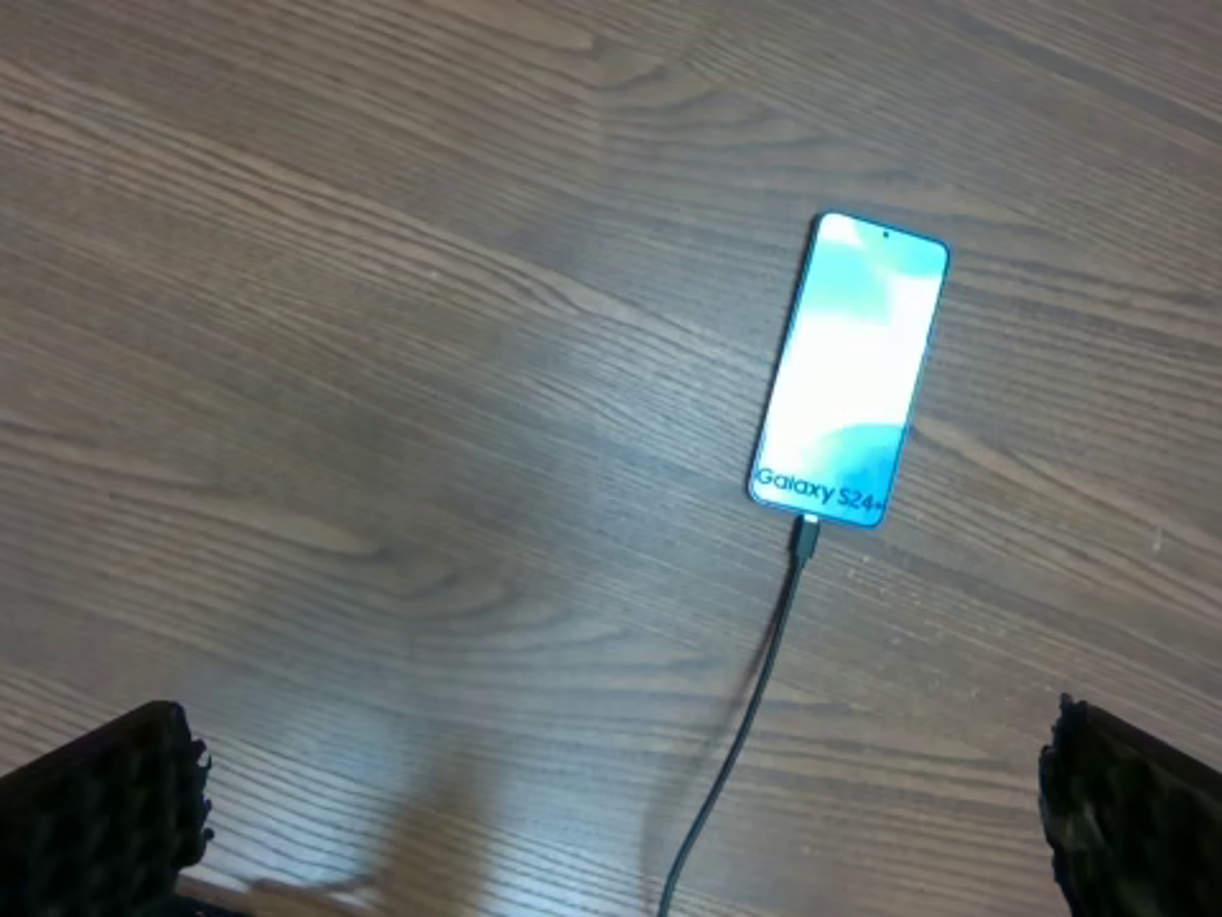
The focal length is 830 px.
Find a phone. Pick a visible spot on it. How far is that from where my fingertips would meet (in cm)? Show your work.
Where the fingertips would meet: pixel (591, 753), depth ≈ 9.5 cm
Phone: pixel (871, 268), depth ≈ 43.2 cm
Ahead = object depth - fingertip depth = 43.2 - 9.5 = 33.7 cm
Right of the fingertips ≈ 14.3 cm
Down from the fingertips ≈ -13.4 cm
Straight-line distance = √(ahead² + right² + down²) = √(33.7² + 14.3² + (-13.4)²) = 39.0 cm
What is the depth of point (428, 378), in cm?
42.2
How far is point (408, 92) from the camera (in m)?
0.416
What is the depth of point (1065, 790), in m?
0.092
